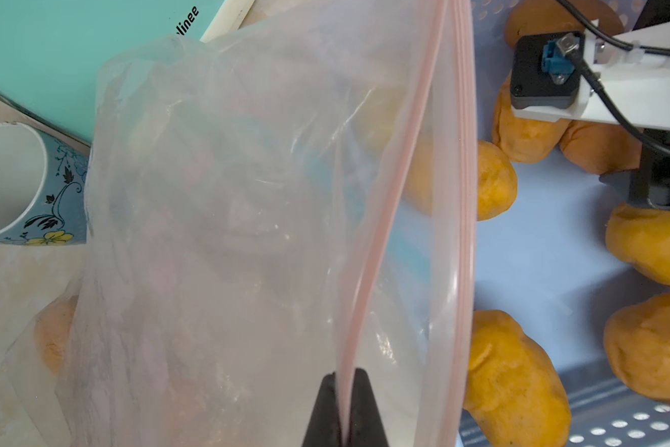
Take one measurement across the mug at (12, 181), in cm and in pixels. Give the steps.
Real size ≈ 8.1 cm
Endpoints: (11, 244), (13, 122)
Apparent size = √((13 − 11)² + (244 − 122)²) = 122 px
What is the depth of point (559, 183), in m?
0.286
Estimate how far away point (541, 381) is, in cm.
20.4
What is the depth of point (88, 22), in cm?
23.7
